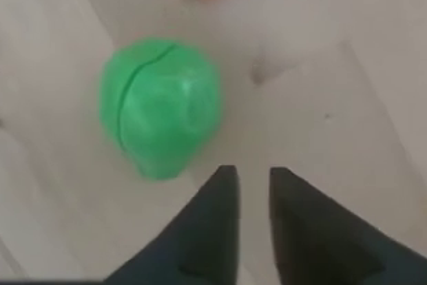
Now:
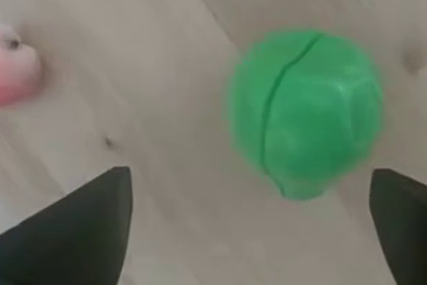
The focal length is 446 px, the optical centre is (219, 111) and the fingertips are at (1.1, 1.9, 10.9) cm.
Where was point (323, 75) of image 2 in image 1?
[171, 75]
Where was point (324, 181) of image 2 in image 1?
[175, 162]
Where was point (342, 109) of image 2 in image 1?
[182, 101]
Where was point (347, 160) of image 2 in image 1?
[190, 144]
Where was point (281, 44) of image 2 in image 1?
[144, 48]
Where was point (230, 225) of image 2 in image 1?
[100, 201]
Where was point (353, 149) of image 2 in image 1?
[189, 132]
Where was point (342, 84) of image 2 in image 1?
[186, 83]
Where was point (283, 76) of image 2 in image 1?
[137, 72]
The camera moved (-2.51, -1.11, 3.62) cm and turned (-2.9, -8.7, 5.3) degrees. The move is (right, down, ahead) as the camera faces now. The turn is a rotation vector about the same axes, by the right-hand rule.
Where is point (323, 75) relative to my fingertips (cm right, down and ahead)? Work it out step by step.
In image 1: (171, 75)
Lens distortion: small
With the camera's turn undone = (171, 75) rotated by (2.9, 8.7, -5.3) degrees = (235, 54)
Disparity in x = 235 - 323 = -88 px
Pixels from centre = 235 - 219 = 16 px
Depth = (focal length * move right - pixels from centre * move ahead) / disparity = (446 * (-2.51) - 16 * 3.62) / (-88) = (-1119.46 - 57.92) / (-88) = -1177.38 / (-88) = 13.4 cm
Right of the camera = (x - centre x) * depth / focal length = (323 - 219) * 13.4 / 446 = 3.1 cm
Down from the camera = (y - centre y) * depth / focal length = (75 - 111) * 13.4 / 446 = -1.1 cm
From the fingertips = (right, down, depth) - fingertips = (3.1, -1.1, 13.4) - (1.1, 1.9, 10.9) = (2.0, -3.0, 2.5) cm
Between the fingers? no
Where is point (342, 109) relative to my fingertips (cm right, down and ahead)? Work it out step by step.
In image 1: (182, 101)
Lens distortion: small
With the camera's turn undone = (182, 101) rotated by (2.9, 8.7, -5.3) degrees = (248, 79)
Disparity in x = 248 - 342 = -94 px
Pixels from centre = 248 - 219 = 29 px
Depth = (focal length * move right - pixels from centre * move ahead) / disparity = (446 * (-2.51) - 29 * 3.62) / (-94) = (-1119.46 - 104.98) / (-94) = -1224.44 / (-94) = 13.0 cm
Right of the camera = (x - centre x) * depth / focal length = (342 - 219) * 13.0 / 446 = 3.6 cm
Down from the camera = (y - centre y) * depth / focal length = (109 - 111) * 13.0 / 446 = -0.1 cm
From the fingertips = (right, down, depth) - fingertips = (3.6, -0.1, 13.0) - (1.1, 1.9, 10.9) = (2.5, -2.0, 2.1) cm
Between the fingers? no
